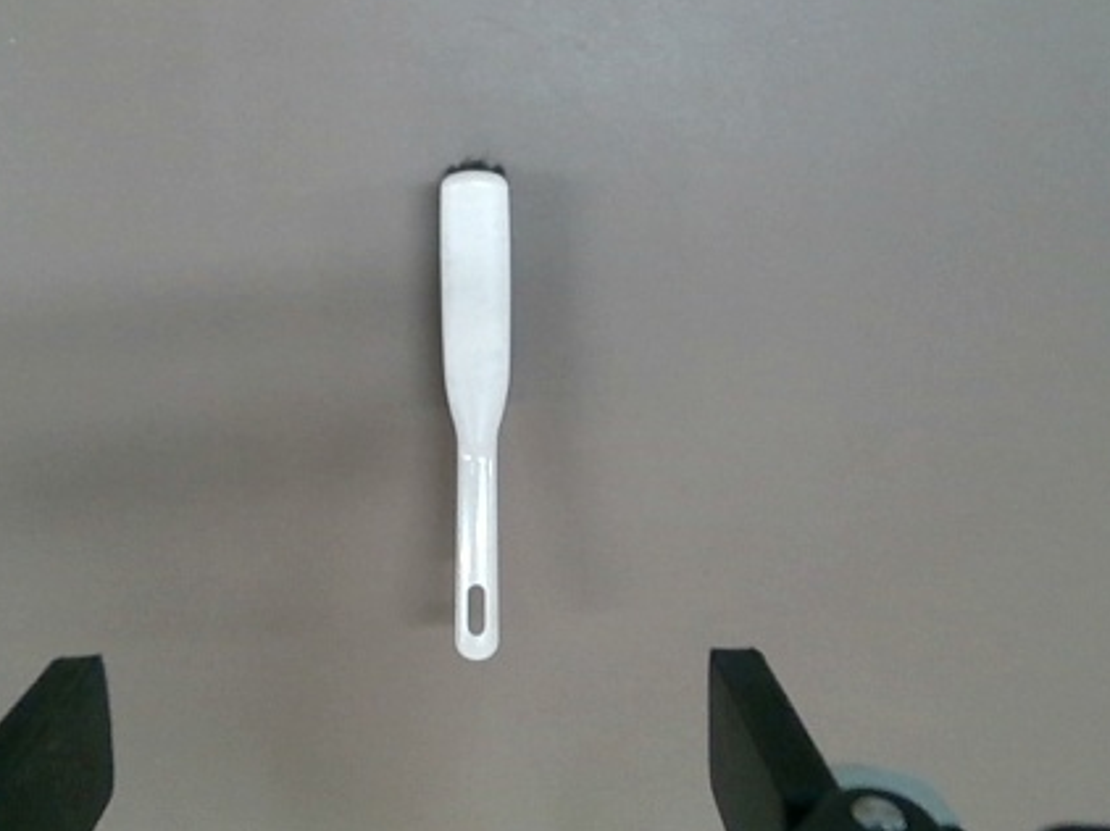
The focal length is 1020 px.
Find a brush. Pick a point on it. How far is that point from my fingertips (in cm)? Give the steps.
Where the fingertips would meet: at (410, 669), depth: about 16.4 cm
Brush: at (474, 414), depth: about 58.5 cm
Ahead = object depth - fingertip depth = 58.5 - 16.4 = 42.1 cm
Right of the fingertips: about 0.9 cm
Down from the fingertips: about 0.6 cm
Distance = sqrt(ahead^2 + right^2 + down^2) = sqrt(42.1^2 + 0.9^2 + 0.6^2) = 42.1 cm
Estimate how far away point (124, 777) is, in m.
0.675
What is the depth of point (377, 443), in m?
0.636
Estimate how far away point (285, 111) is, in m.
0.602
